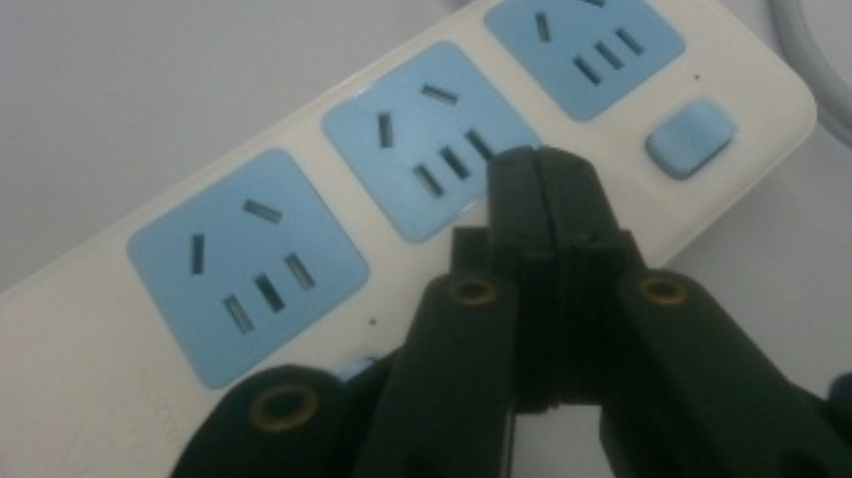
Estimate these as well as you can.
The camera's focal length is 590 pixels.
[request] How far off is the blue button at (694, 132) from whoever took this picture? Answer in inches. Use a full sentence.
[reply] From where the picture was taken, the blue button at (694, 132) is about 4.7 in away.
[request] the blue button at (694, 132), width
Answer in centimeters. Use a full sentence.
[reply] The real-world width of the blue button at (694, 132) is close to 1.1 cm.
